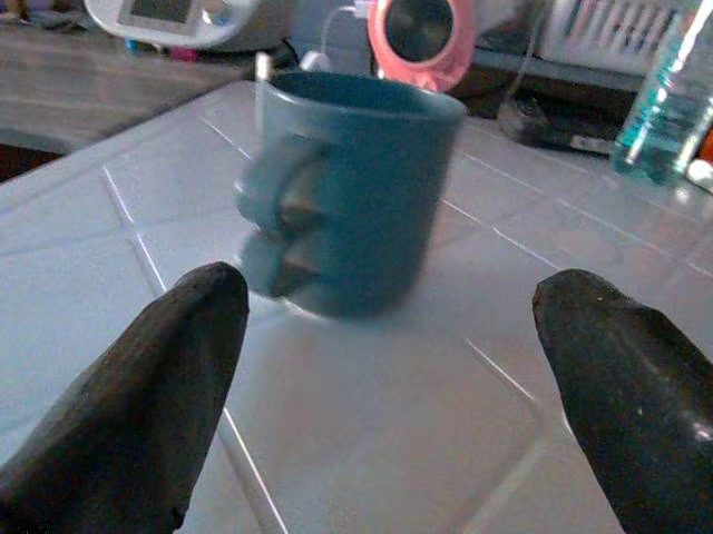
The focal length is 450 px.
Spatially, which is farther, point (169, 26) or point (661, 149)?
point (169, 26)

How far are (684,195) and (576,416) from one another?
39.4 centimetres

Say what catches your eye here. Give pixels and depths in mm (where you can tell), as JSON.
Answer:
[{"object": "clear bottle", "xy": [668, 101]}, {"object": "white machine", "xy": [184, 18], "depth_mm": 639}]

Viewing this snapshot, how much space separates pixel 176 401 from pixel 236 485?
6.4 centimetres

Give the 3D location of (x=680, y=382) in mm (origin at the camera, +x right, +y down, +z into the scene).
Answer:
(45, 17, 63)

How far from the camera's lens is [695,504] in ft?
0.200

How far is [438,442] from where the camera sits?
14.1cm

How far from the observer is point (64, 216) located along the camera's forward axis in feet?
0.788

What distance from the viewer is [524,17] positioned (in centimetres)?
54.0

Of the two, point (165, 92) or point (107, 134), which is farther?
point (165, 92)

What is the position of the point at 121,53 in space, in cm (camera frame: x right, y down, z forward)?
(-32.8, -29.1, 62.7)

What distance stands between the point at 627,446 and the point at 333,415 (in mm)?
92

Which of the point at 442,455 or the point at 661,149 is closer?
the point at 442,455

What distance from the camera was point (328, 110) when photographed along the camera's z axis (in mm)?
143

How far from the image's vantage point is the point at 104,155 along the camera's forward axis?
1.065ft

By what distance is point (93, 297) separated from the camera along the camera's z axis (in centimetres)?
18.2

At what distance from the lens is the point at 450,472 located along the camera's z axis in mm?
132

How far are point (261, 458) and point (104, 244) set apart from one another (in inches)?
5.89
